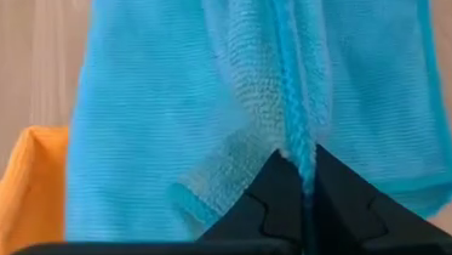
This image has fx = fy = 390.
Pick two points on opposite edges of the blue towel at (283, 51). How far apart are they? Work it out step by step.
Physical size ≈ 18.2 cm
Endpoints: (82, 72), (431, 36)
Size in the image = √((431 - 82)² + (72 - 36)²) = 351 px
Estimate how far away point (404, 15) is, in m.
0.196
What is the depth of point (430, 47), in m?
0.190
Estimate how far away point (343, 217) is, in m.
0.066
